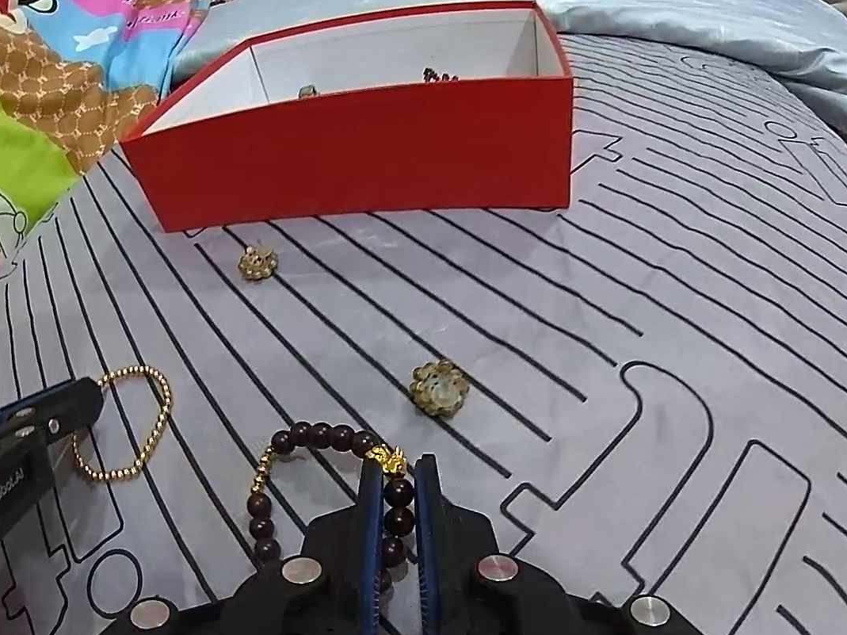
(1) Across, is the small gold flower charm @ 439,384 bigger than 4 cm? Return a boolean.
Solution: False
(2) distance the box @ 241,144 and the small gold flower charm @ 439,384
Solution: 14.9 cm
